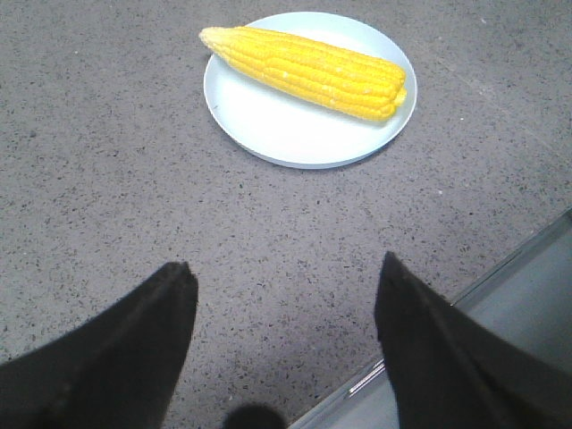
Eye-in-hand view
Operator: Tell me: the surface at column 425, row 193 or the surface at column 46, row 80, which is nearer the camera?
Robot: the surface at column 425, row 193
Operator: Which is nearer in depth, the surface at column 520, row 23 or the surface at column 551, row 133?
Robot: the surface at column 551, row 133
Operator: From the camera, how far is the surface at column 327, row 368? I need it in centimeters.
Robot: 27.2 cm
Operator: Distance of the surface at column 20, row 112 from the lens? I need it in centimeters.
Robot: 38.0 cm
Operator: How far into the scene is the surface at column 464, row 74, counting from the camera? I need it in centimeters.
Robot: 41.5 cm
Operator: Please estimate how far the surface at column 425, row 193 lies from the surface at column 20, row 112. I need it in centimeters.
Robot: 34.7 cm
